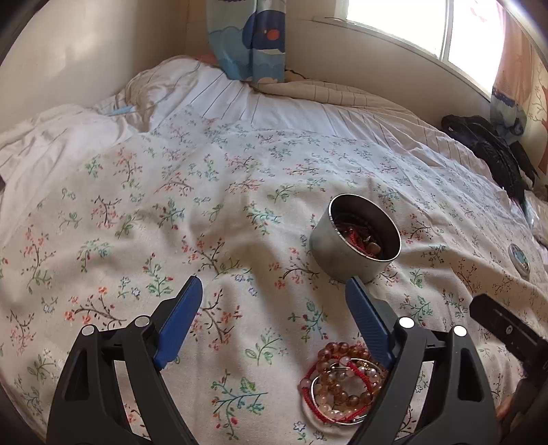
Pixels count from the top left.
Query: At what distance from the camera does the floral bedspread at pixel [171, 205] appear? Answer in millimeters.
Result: 243 mm
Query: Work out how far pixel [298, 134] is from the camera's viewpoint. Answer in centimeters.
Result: 49.2 cm
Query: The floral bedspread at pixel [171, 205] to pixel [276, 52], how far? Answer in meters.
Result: 0.824 m
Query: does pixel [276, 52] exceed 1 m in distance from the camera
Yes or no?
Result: no
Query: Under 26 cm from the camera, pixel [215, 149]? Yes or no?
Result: no
